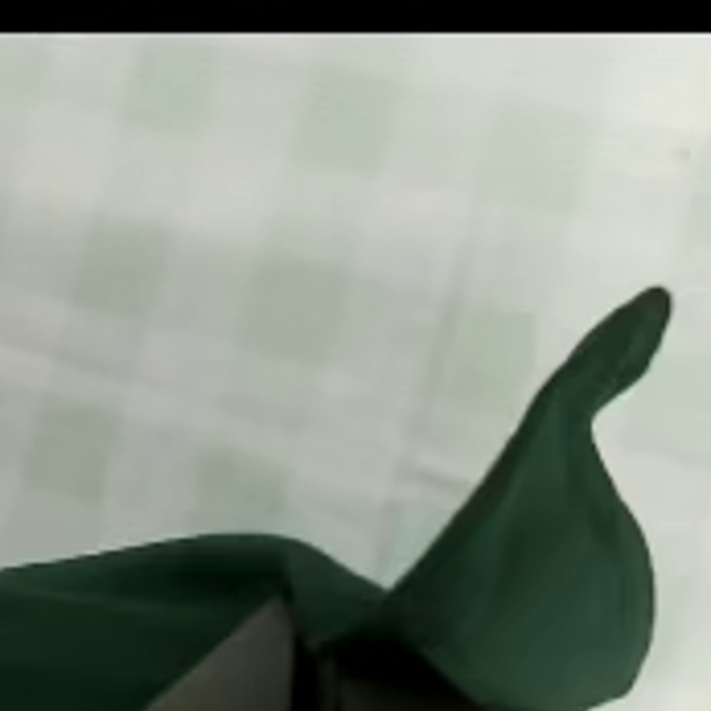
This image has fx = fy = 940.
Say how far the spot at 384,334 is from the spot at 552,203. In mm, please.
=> Around 81 millimeters.
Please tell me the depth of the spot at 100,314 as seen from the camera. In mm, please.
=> Around 402 millimeters.
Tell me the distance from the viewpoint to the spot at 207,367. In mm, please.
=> Around 391 millimeters.
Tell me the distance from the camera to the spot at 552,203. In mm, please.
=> Around 372 millimeters.
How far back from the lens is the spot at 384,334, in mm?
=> Around 379 millimeters.
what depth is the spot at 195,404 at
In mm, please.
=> Around 391 millimeters.
